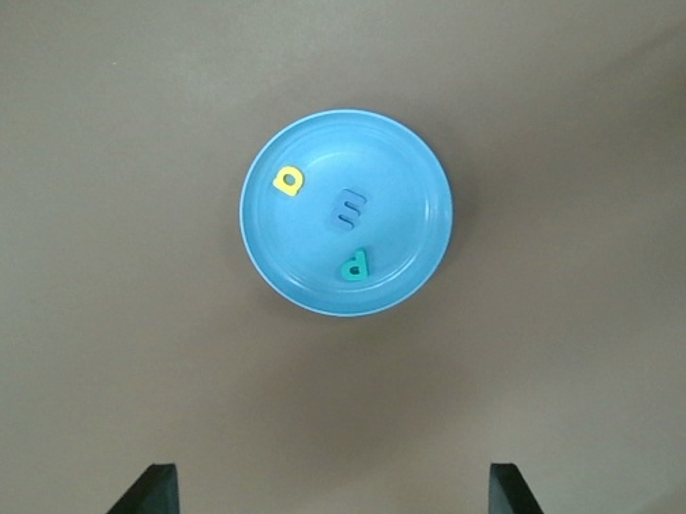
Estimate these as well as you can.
distance from camera to point (379, 74) = 0.481 m
point (614, 486) behind point (123, 509) (depth) = 0.496 m
point (155, 46) observed depth = 0.474 m
point (343, 429) distance from viewpoint = 0.590 m
point (477, 294) distance from lens = 0.544 m
